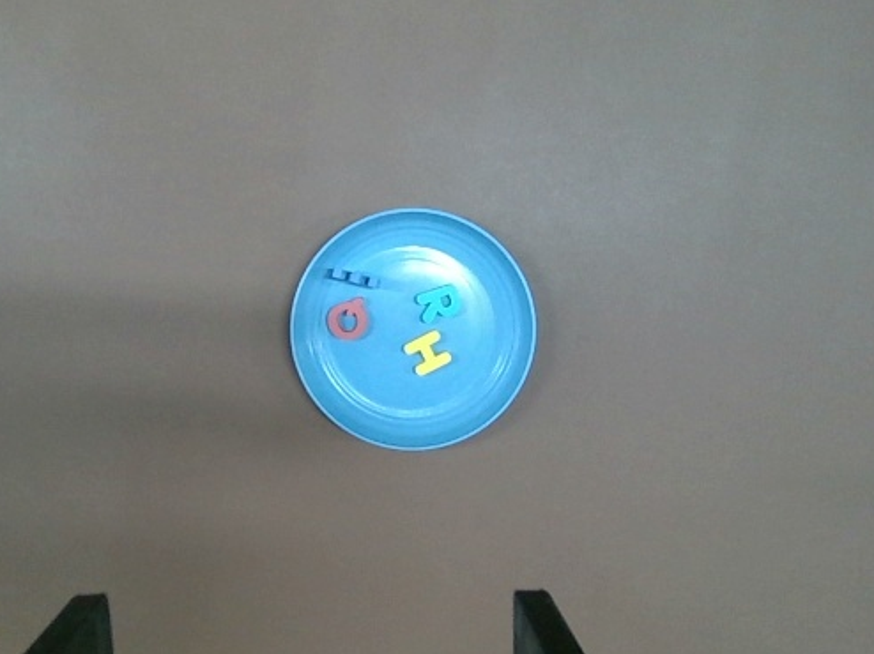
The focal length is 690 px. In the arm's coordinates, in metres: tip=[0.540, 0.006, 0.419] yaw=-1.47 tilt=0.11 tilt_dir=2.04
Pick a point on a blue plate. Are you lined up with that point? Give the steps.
Blue plate: at (413, 324)
Going straight down, the gripper lands at: (392, 347)
Gap right in the picture ≈ 0.018 m
Gap up in the picture ≈ 0.019 m
Picture right, in the arm's axes = (cos(yaw), sin(yaw)) = (cos(-1.47), sin(-1.47)) = (0.101, -0.995)
Picture up, in the arm's axes = (-sin(yaw), cos(yaw)) = (0.995, 0.101)
Move = gap right · picture right + gap up · picture up = 0.018 · (0.101, -0.995) + 0.019 · (0.995, 0.101) = (0.021, -0.016) m
Goal = tip + move = (0.540, 0.006) + (0.021, -0.016) = (0.561, -0.010) m
Length of the move = √(0.021² + (-0.016)²) = 0.026 m
Lined up (within 0.02 m)? 0.026 ≥ 0.02, so no
